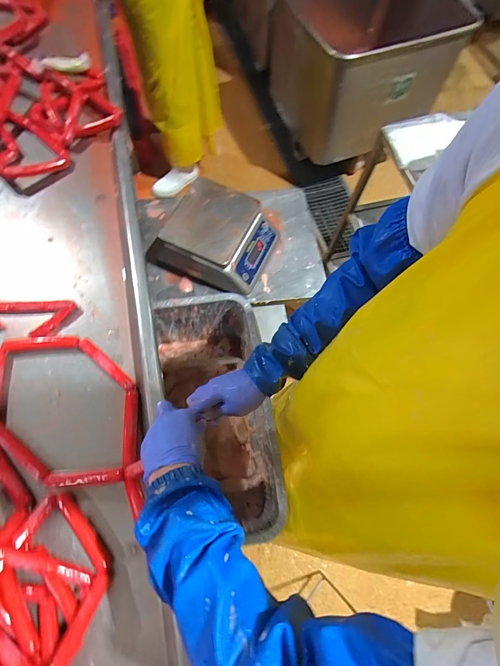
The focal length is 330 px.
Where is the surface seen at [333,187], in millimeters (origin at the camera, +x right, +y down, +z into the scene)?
(475, -819, 1975)

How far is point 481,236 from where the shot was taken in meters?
0.234

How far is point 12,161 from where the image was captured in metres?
0.803

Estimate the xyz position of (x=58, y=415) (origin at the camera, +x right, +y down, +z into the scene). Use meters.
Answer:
(-0.371, 0.163, 0.624)

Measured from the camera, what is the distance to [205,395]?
0.521 meters

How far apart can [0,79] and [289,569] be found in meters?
1.780

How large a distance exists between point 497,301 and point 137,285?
624mm

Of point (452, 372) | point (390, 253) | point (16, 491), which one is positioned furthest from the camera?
point (16, 491)

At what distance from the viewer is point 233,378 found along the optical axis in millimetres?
531

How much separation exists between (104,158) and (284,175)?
1.337 m

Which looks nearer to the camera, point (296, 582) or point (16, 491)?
point (16, 491)

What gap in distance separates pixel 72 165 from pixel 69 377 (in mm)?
536

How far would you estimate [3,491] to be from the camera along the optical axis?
527 millimetres

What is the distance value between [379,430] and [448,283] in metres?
0.126

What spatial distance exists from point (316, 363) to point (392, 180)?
72.06 inches

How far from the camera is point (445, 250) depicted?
25.9cm

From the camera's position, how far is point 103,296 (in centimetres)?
69.7

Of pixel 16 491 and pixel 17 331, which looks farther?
pixel 17 331

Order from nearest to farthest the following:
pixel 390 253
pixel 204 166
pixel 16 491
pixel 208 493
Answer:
pixel 208 493 → pixel 390 253 → pixel 16 491 → pixel 204 166

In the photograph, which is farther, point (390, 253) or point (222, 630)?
point (390, 253)

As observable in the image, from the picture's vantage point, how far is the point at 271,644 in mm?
225

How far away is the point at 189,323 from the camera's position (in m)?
0.849

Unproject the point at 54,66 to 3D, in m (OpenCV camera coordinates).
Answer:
(-0.492, -0.663, 0.868)
